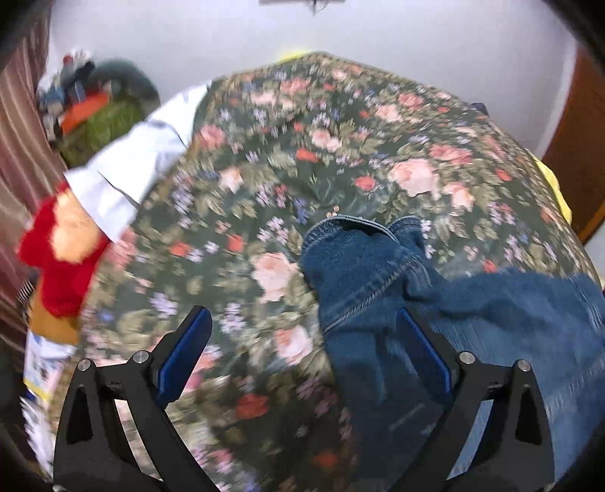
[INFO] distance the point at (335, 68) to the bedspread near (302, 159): 13.6 inches
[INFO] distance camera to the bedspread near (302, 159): 10.2 inches
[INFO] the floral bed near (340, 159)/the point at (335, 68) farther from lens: the point at (335, 68)
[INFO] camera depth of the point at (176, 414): 5.3 inches
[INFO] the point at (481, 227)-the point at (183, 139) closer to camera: the point at (481, 227)
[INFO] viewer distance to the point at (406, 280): 5.7 inches
